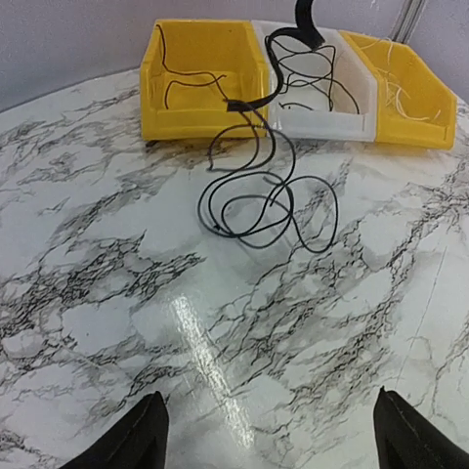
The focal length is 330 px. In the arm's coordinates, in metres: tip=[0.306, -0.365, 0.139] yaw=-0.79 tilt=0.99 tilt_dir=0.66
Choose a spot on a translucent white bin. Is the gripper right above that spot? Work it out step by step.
Translucent white bin: pixel (343, 122)
Spot straight below the gripper: (238, 418)
Gap right in the picture ≈ 0.095 m
Gap up in the picture ≈ 0.269 m
Picture right, in the arm's axes = (cos(yaw), sin(yaw)) = (cos(-0.79), sin(-0.79)) = (0.704, -0.710)
Picture up, in the arm's axes = (-sin(yaw), cos(yaw)) = (0.710, 0.704)
Move = gap right · picture right + gap up · picture up = 0.095 · (0.704, -0.710) + 0.269 · (0.710, 0.704) = (0.258, 0.122) m
Goal = tip + move = (0.306, -0.365) + (0.258, 0.122) = (0.564, -0.243) m
Length of the move = √(0.258² + 0.122²) = 0.285 m
Lined up (within 0.02 m)? 0.285 ≥ 0.02, so no
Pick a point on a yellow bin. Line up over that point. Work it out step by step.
Yellow bin: pixel (167, 90)
Spot straight below the gripper: (238, 418)
Gap right in the picture ≈ -0.103 m
Gap up in the picture ≈ 0.349 m
Picture right, in the arm's axes = (cos(yaw), sin(yaw)) = (cos(-0.79), sin(-0.79)) = (0.704, -0.710)
Picture up, in the arm's axes = (-sin(yaw), cos(yaw)) = (0.710, 0.704)
Move = gap right · picture right + gap up · picture up = -0.103 · (0.704, -0.710) + 0.349 · (0.710, 0.704) = (0.175, 0.319) m
Goal = tip + move = (0.306, -0.365) + (0.175, 0.319) = (0.481, -0.046) m
Length of the move = √(0.175² + 0.319²) = 0.364 m
Lined up already (within 0.02 m)? 0.364 ≥ 0.02, so no
